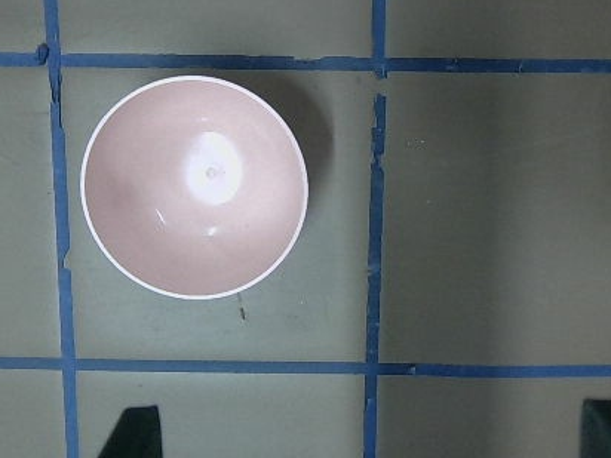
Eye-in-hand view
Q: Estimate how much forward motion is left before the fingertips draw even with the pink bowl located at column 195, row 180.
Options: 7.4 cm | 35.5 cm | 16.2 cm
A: 35.5 cm
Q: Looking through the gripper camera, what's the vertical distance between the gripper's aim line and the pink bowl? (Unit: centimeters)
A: Up by 1.4 cm
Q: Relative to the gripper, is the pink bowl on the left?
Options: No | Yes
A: Yes
